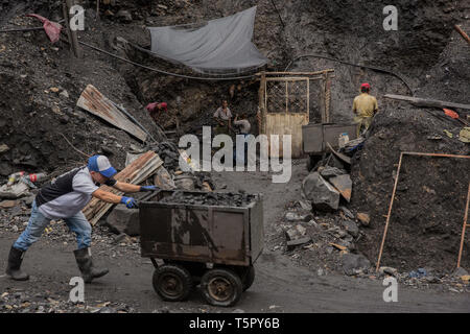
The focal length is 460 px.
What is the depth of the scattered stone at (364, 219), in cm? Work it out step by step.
Edges: (356, 218), (370, 218)
Physical size ~ 25.6 cm
Size in pixels = 370 - 356 = 14 px
Depth = focal length * physical size / size in pixels = 460 * 25.6 / 14 = 841.1 cm
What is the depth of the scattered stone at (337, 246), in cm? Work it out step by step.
Edges: (329, 243), (347, 249)
Physical size ~ 31.6 cm
Size in pixels = sqrt((347 - 329)**2 + (249 - 243)**2) = 19 px
Depth = focal length * physical size / size in pixels = 460 * 31.6 / 19 = 765.1 cm
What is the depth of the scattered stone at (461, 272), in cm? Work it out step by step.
Edges: (453, 274), (468, 272)
Physical size ~ 24.9 cm
Size in pixels = sqrt((468 - 453)**2 + (274 - 272)**2) = 15 px
Depth = focal length * physical size / size in pixels = 460 * 24.9 / 15 = 763.6 cm
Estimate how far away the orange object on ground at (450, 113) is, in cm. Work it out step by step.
Edges: (442, 109), (459, 117)
Physical size ~ 37.7 cm
Size in pixels = sqrt((459 - 442)**2 + (117 - 109)**2) = 19 px
Depth = focal length * physical size / size in pixels = 460 * 37.7 / 19 = 912.7 cm
